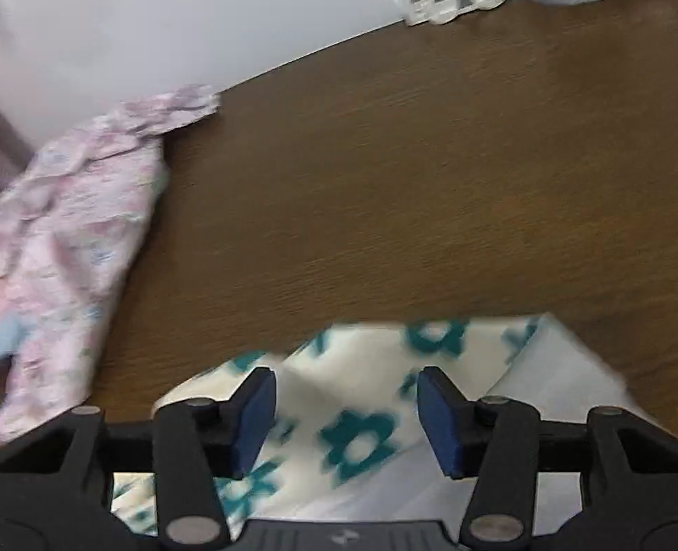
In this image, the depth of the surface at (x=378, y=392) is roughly 17.2 cm.
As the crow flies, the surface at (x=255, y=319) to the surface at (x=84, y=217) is 15.0 cm.
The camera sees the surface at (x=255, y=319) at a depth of 25.5 cm.
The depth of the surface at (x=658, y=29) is 27.0 cm.
